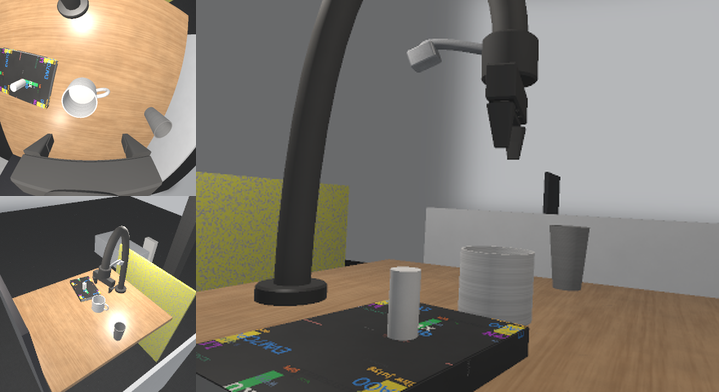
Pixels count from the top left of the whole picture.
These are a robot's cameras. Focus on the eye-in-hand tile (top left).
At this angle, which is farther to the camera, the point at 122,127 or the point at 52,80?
the point at 122,127

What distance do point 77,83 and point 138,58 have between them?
0.20 meters

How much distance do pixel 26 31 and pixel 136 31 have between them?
34.1cm

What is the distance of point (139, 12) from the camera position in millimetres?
246

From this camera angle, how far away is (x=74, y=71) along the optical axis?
31.3cm

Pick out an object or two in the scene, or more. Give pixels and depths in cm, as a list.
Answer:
- book [27,71]: 27.6 cm
- mug [82,98]: 34.3 cm
- cup [156,121]: 29.5 cm
- cylinder [17,85]: 24.7 cm

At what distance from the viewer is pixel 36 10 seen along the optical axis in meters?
0.22

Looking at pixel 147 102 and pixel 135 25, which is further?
pixel 147 102

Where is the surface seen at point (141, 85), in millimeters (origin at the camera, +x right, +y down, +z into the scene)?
(144, -41, 339)

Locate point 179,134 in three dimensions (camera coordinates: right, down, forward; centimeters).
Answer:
(44.1, 19.2, 45.3)

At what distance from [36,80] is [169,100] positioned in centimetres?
47.5

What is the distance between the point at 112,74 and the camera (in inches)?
12.68

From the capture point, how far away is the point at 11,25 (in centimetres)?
23.1

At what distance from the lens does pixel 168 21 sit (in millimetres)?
252

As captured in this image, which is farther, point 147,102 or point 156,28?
point 147,102

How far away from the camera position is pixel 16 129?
396 millimetres

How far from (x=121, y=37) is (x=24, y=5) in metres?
0.34

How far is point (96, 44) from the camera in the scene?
11.21 inches
